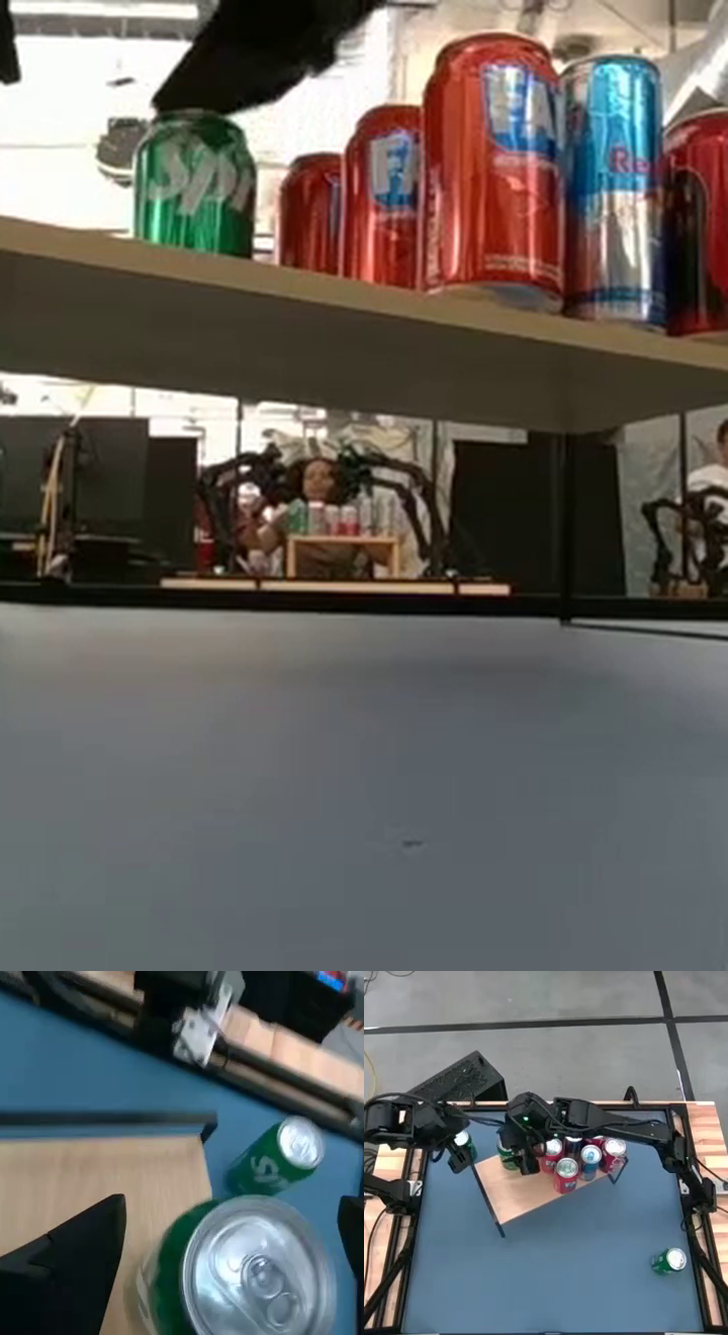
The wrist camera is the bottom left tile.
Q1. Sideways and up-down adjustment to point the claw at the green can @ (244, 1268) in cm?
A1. 0.2 centimeters right, 1.6 centimeters down

